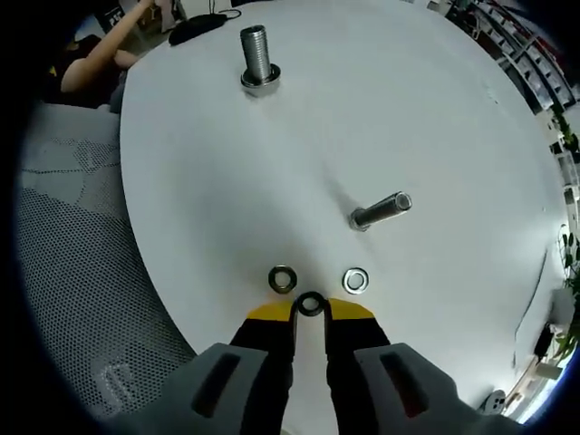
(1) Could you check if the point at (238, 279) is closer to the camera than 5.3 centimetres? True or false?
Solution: False.
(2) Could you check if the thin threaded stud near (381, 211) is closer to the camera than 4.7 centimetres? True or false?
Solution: False.
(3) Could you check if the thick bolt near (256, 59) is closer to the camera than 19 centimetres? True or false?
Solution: True.
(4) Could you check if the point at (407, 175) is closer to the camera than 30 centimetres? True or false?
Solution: True.
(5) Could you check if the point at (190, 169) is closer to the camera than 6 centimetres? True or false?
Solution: False.
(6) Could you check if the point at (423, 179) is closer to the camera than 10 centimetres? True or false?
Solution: False.
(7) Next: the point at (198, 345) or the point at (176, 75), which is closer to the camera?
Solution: The point at (198, 345).
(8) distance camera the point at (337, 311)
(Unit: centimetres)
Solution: About 9.2 centimetres.
